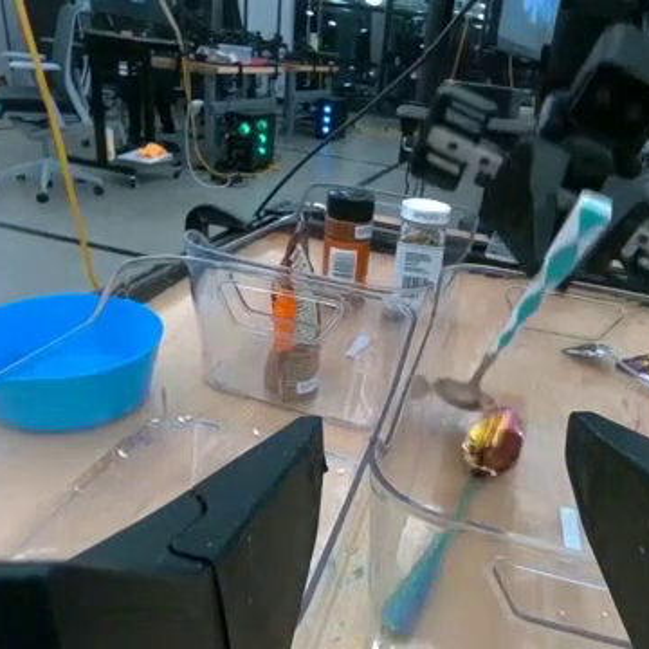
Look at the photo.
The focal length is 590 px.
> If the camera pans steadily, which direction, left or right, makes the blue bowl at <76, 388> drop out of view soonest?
Right.
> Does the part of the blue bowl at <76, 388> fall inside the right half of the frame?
No.
